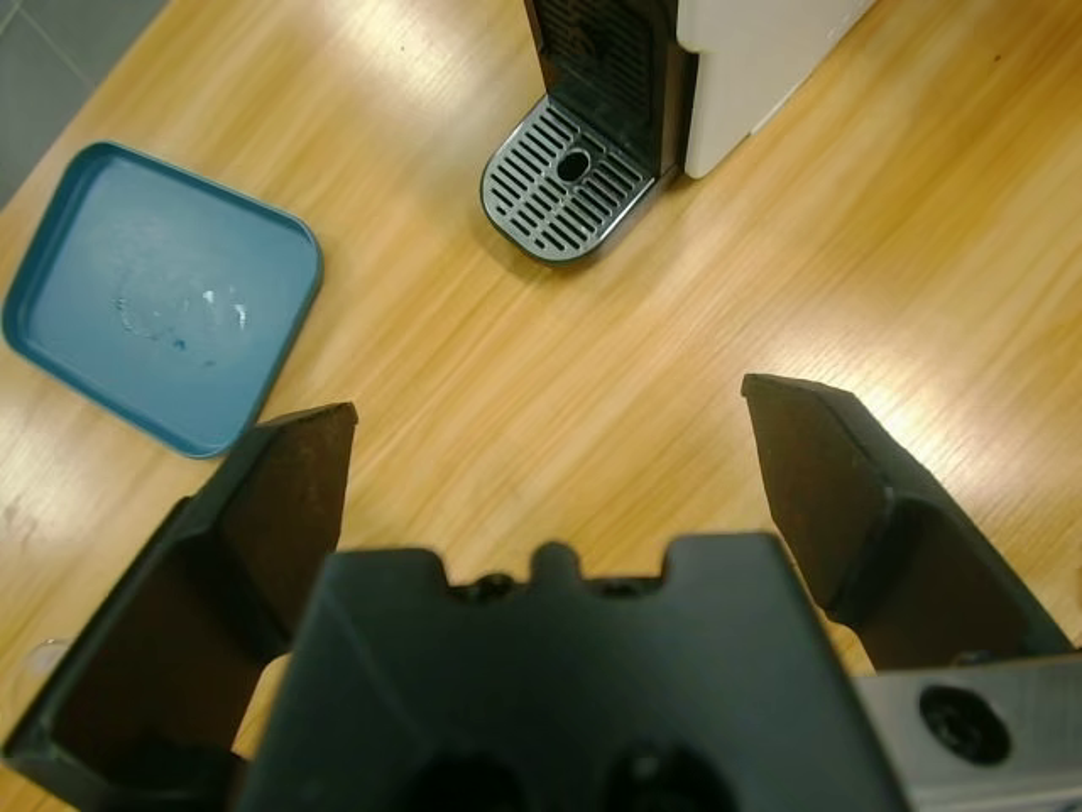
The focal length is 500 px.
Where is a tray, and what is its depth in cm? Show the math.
Position in the image: (163, 291)
Edges: (106, 406), (214, 184)
Size in the image = √((214 - 106)² + (406 - 184)²) = 247 px
Real size ≈ 17.0 cm
Depth = focal length · real size / size in the image = 500 · 17.0 / 247 = 34.4 cm
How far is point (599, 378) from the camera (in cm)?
29.2
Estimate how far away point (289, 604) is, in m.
0.09
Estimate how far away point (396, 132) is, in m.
0.33
